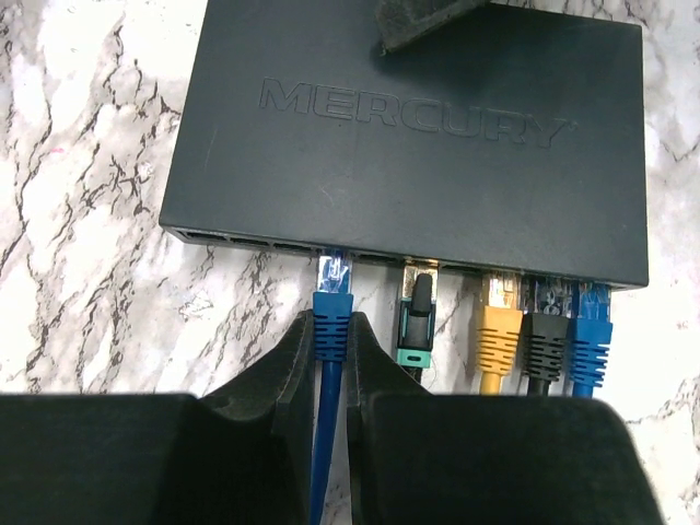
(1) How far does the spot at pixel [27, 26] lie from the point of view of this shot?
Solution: 17.0 centimetres
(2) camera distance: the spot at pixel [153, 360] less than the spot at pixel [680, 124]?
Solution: yes
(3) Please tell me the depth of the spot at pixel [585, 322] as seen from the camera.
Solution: 14.3 centimetres
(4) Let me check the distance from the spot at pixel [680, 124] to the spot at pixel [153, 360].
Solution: 23.0 centimetres
